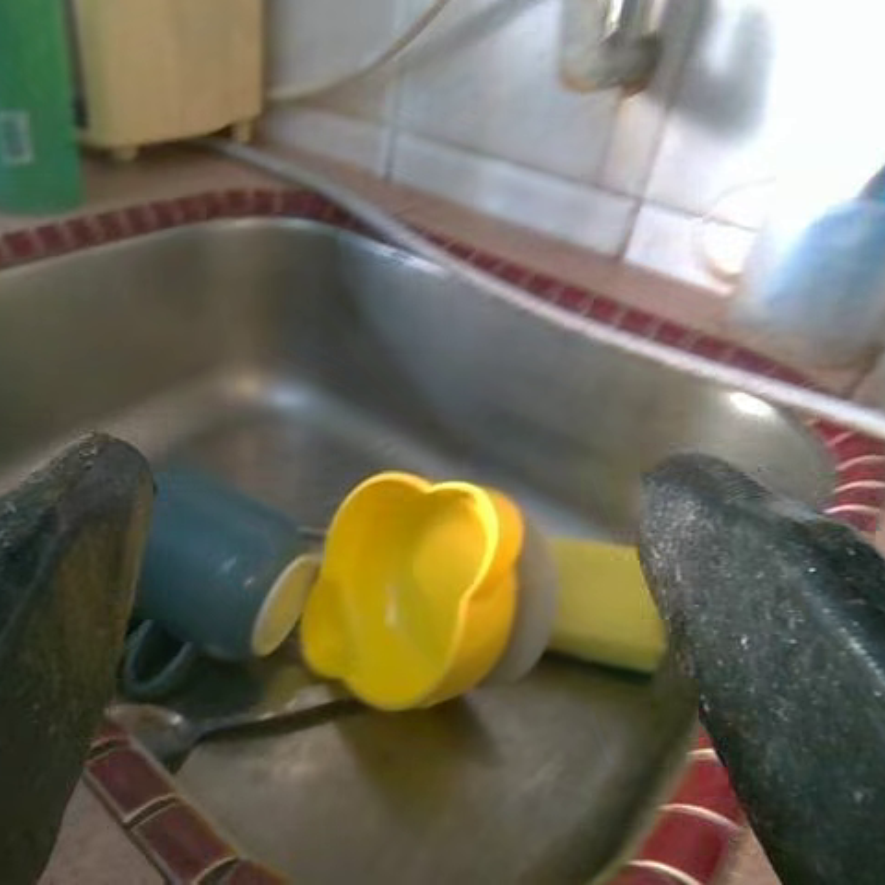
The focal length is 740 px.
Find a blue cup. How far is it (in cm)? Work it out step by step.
Location: (227, 572)
Edges: (178, 639), (252, 499)
Span in the image = sqrt((252 - 178)**2 + (639 - 499)**2) = 158 px
True span ~ 7.6 cm
Distance = focal length * true span / span in the image = 740 * 7.6 / 158 = 35.6 cm
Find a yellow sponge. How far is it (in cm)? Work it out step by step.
Location: (609, 625)
Edges: (606, 665), (610, 545)
Span in the image = sqrt((610 - 606)**2 + (665 - 545)**2) = 120 px
True span ~ 6.6 cm
Distance = focal length * true span / span in the image = 740 * 6.6 / 120 = 40.7 cm
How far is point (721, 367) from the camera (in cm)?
34.4
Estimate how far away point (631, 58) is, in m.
0.380
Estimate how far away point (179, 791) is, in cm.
16.4
